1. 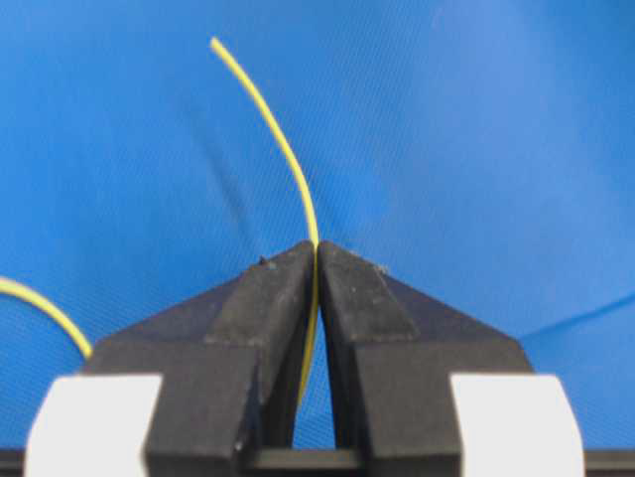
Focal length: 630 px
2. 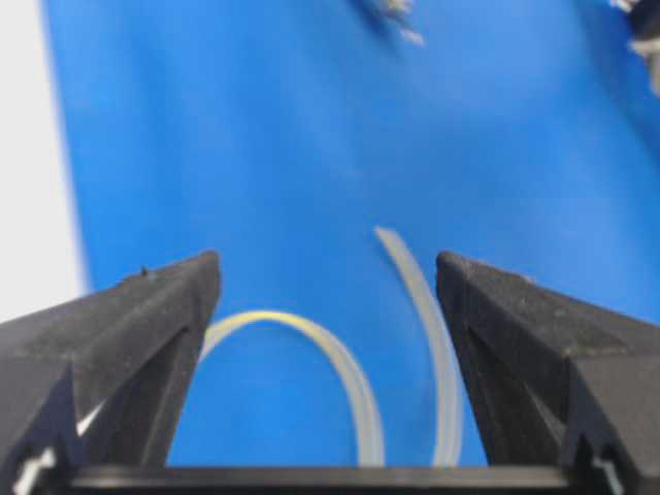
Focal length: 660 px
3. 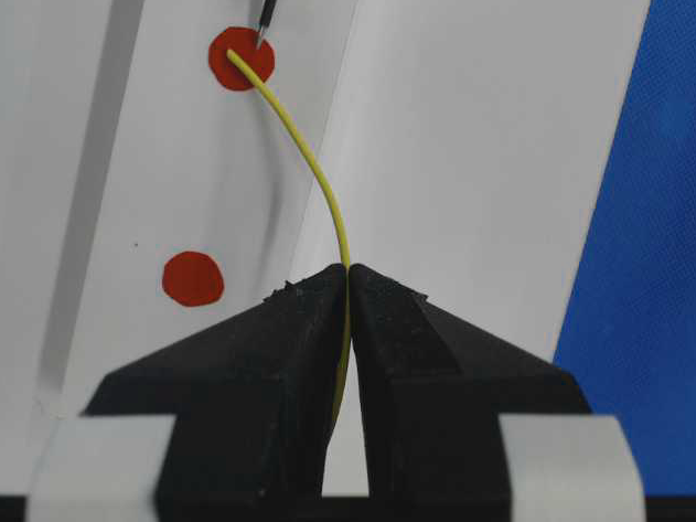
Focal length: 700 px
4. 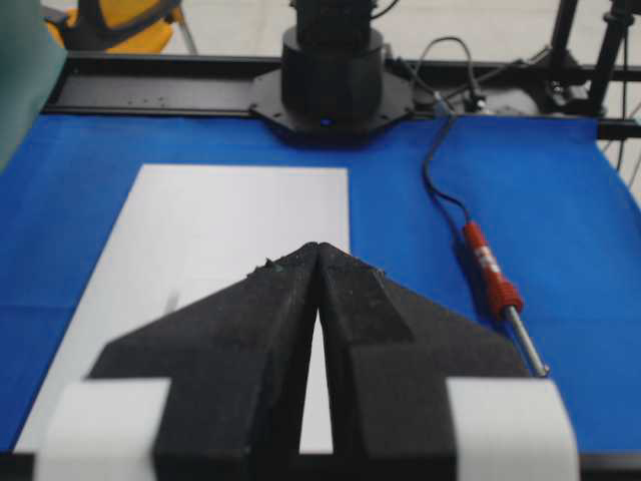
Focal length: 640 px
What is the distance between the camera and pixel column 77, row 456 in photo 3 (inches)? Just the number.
2.6
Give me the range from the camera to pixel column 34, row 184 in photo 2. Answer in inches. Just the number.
11.7
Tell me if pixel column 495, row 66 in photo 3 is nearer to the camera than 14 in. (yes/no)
Yes.
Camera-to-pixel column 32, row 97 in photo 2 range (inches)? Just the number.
12.1
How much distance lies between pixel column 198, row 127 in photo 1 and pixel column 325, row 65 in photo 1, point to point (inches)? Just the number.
1.9
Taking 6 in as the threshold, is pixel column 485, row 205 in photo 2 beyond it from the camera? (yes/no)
Yes.
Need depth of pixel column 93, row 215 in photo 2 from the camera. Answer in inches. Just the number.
11.8
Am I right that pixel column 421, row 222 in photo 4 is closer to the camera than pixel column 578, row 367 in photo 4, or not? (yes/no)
No.
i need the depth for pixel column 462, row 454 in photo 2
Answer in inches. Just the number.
11.4
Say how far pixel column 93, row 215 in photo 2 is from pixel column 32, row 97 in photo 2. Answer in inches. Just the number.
2.6
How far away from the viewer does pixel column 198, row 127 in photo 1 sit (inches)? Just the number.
8.4
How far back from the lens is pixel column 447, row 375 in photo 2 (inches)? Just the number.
11.7
